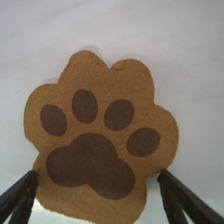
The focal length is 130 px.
[INFO] distance camera to the paw coaster at (96, 120) (inches): 4
[INFO] Wrist camera up/down from the gripper's centerline toward the paw coaster at (96, 120): up
